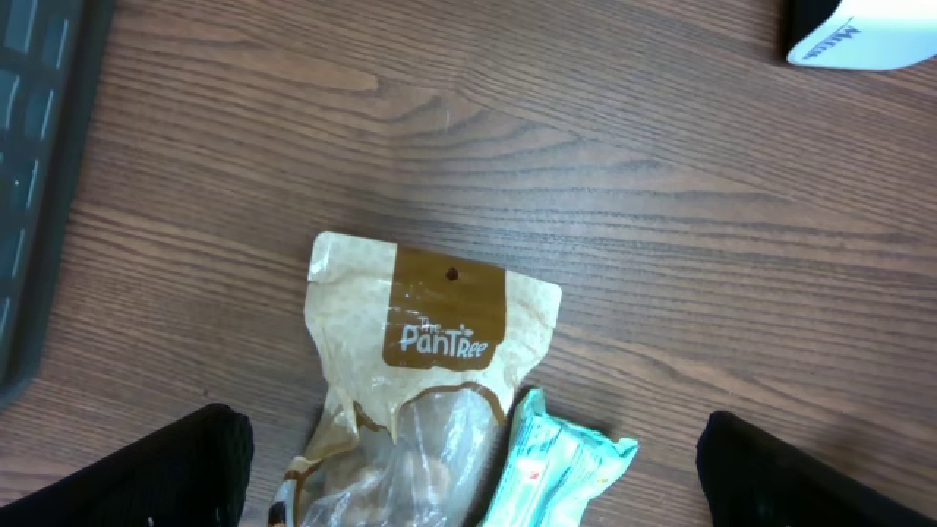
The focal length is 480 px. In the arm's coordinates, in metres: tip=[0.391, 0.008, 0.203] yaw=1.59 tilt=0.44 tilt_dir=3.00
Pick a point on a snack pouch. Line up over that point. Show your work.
Snack pouch: pixel (431, 322)
Going straight down, the gripper lands at: (446, 322)
Error right in the image ≈ -0.008 m
Error up in the image ≈ 0.000 m
Image right, in the arm's axes = (cos(yaw), sin(yaw)) = (cos(1.59), sin(1.59)) = (-0.019, 1.000)
Image up, in the arm's axes = (-sin(yaw), cos(yaw)) = (-1.000, -0.019)
Move = error right * image right + error up * image up = -0.008 * (-0.019, 1.000) + 0.000 * (-1.000, -0.019) = (0.000, -0.008) m
Goal = tip + move = (0.391, 0.008) + (0.000, -0.008) = (0.391, 0.000) m
Distance to move = sqrt(0.000^2 + (-0.008)^2) = 0.008 m
Lined up to begin with (within 0.02 m)? 0.008 < 0.02, so yes
